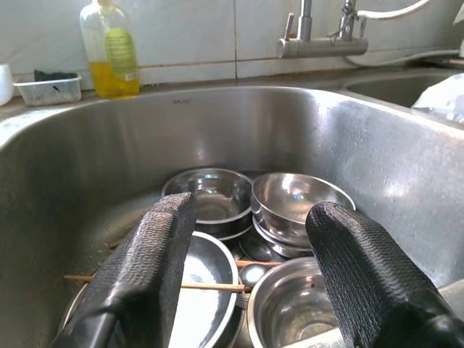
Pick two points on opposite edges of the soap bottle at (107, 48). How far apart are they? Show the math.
Actual size ~ 7.0 cm
Endpoints: (86, 53), (133, 43)
Apparent size = sqrt((133 - 86)**2 + (53 - 43)**2) = 48 px
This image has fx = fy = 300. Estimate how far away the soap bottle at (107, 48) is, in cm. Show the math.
Distance = focal length * actual size / apparent size = 300 * 7.0 / 48 = 43.8 cm
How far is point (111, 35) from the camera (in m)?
0.42
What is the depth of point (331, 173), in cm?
48.9
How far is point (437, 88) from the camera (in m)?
0.34
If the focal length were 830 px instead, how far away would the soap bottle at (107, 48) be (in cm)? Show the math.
Distance = focal length * actual size / apparent size = 830 * 7.0 / 48 = 121.0 cm
